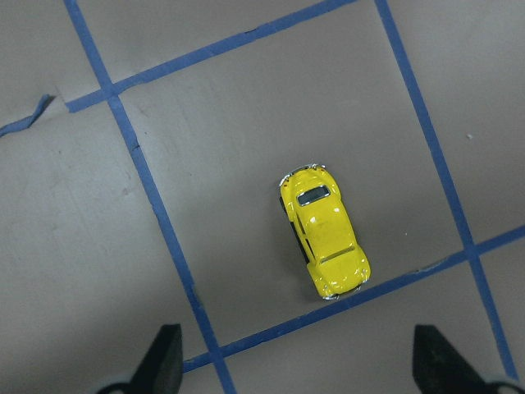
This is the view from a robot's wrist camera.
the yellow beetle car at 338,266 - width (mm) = 43
